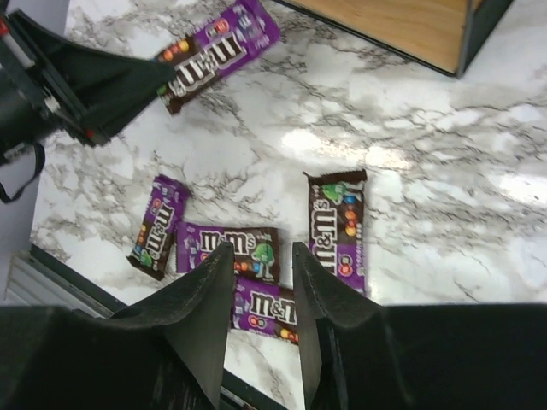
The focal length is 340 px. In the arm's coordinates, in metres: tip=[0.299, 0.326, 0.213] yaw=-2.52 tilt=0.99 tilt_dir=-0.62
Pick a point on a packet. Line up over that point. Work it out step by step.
Packet: at (232, 38)
Going straight down, the gripper lands at: (356, 234)
Gap right in the image: about -0.081 m
Gap up in the image: about 0.167 m
Image right, in the arm's axes = (cos(yaw), sin(yaw)) = (cos(-2.52), sin(-2.52)) = (-0.813, -0.582)
Image up, in the arm's axes = (-sin(yaw), cos(yaw)) = (0.582, -0.813)
Move = gap right * image right + gap up * image up = -0.081 * (-0.813, -0.582) + 0.167 * (0.582, -0.813) = (0.163, -0.089) m
Goal = tip + move = (0.299, 0.326) + (0.163, -0.089) = (0.462, 0.237) m
Distance to move = sqrt(0.163^2 + (-0.089)^2) = 0.186 m
Lined up to begin with (within 0.02 m)? 0.186 >= 0.02, so no
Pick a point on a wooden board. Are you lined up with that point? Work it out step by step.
Wooden board: at (424, 29)
Going straight down, the gripper lands at: (356, 234)
Gap right in the image: about 0.064 m
Gap up in the image: about 0.174 m
Image right, in the arm's axes = (cos(yaw), sin(yaw)) = (cos(-2.52), sin(-2.52)) = (-0.813, -0.582)
Image up, in the arm's axes = (-sin(yaw), cos(yaw)) = (0.582, -0.813)
Move = gap right * image right + gap up * image up = 0.064 * (-0.813, -0.582) + 0.174 * (0.582, -0.813) = (0.049, -0.179) m
Goal = tip + move = (0.299, 0.326) + (0.049, -0.179) = (0.348, 0.147) m
Distance to move = sqrt(0.049^2 + (-0.179)^2) = 0.186 m
Lined up (within 0.02 m)? 0.186 >= 0.02, so no
